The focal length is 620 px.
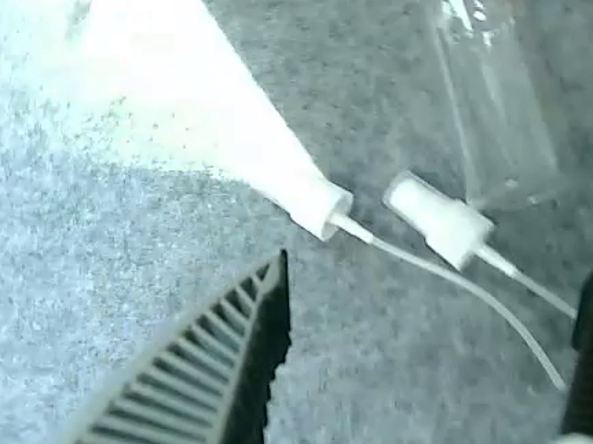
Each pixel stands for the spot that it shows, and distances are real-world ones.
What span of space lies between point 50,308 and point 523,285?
7.73 inches

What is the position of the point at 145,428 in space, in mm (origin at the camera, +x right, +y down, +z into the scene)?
(-20, 28, 88)

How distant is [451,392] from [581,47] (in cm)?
14.2

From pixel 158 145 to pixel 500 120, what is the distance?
0.474 ft

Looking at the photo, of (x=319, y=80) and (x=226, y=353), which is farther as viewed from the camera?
(x=319, y=80)

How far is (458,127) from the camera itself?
0.242 m

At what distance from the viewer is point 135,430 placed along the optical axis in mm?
87

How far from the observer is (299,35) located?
0.264m

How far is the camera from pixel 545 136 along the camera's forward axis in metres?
0.233

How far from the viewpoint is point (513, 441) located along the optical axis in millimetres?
224

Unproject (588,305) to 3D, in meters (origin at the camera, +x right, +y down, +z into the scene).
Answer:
(0.052, 0.015, 0.108)

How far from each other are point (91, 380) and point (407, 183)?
154mm

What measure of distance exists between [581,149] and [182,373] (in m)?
0.189

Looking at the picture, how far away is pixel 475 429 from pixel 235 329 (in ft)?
0.498

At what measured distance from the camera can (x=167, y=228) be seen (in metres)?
0.268

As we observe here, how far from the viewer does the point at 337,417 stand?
0.240m

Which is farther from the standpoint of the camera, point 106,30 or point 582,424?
point 106,30

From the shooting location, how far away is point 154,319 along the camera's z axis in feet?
0.865

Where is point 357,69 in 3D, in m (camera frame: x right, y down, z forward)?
(0.025, -0.064, 0.255)

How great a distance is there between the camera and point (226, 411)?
9.0 centimetres

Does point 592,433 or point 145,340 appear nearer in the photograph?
point 592,433
